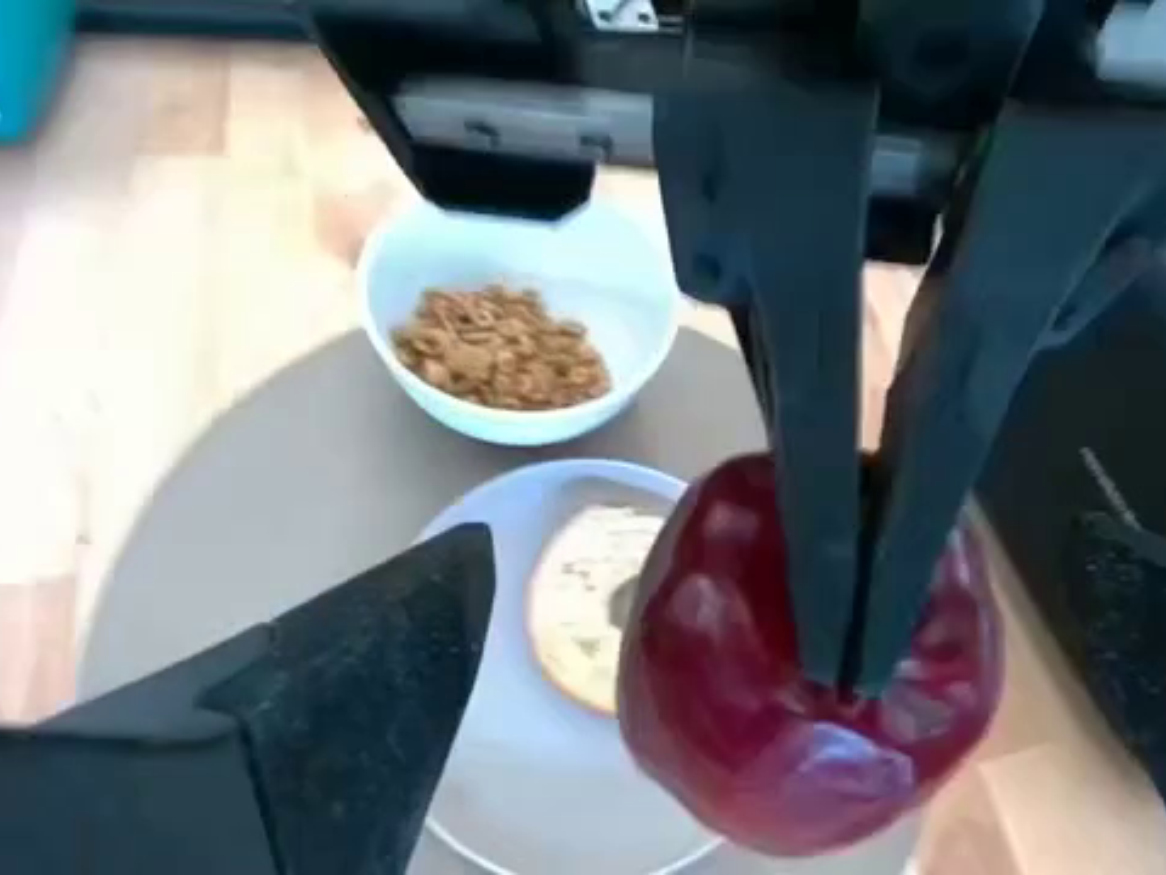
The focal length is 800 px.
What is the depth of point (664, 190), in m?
0.121
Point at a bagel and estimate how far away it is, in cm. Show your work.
Location: (581, 596)
Edges: (562, 690), (609, 506)
Size in the image = √((609 − 562)² + (690 − 506)²) = 190 px
True size ≈ 9.1 cm
Depth = focal length × true size ÷ size in the image = 800 × 9.1 ÷ 190 = 38.3 cm
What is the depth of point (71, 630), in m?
0.328
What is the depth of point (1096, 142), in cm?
9.7
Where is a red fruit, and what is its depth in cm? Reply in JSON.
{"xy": [727, 669], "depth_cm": 11.8}
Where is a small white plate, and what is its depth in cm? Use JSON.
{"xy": [491, 778], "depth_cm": 32.6}
